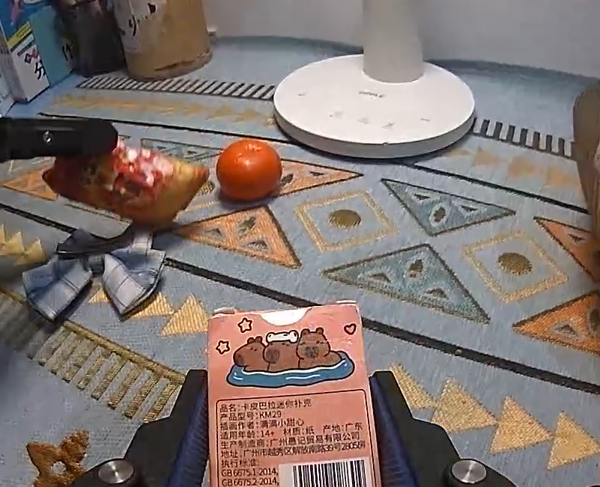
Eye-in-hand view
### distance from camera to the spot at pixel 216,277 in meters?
It's about 0.242 m away.

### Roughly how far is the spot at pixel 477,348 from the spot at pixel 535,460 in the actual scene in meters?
Best guess: 0.060 m.

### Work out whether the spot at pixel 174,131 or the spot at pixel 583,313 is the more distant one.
The spot at pixel 174,131 is deeper.

